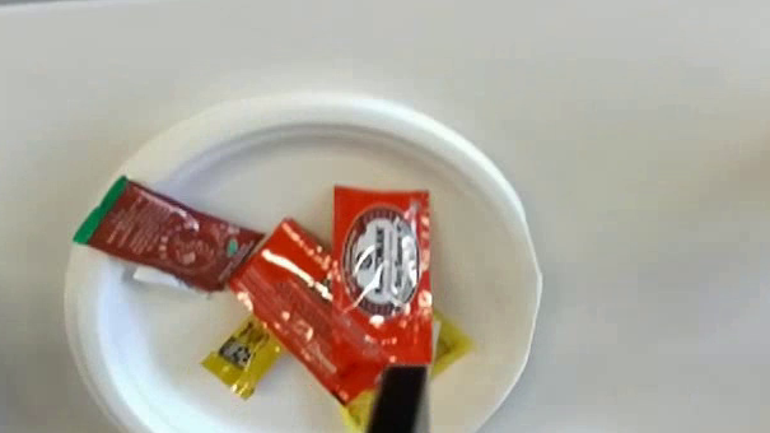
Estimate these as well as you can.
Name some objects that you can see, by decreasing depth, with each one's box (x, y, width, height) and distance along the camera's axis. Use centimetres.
- yellow candy packet: [201, 317, 82, 83]; 46.0 cm
- red snack packet: [228, 219, 159, 186]; 44.6 cm
- red snack packet: [332, 186, 102, 180]; 44.3 cm
- red snack packet: [74, 177, 188, 115]; 40.5 cm

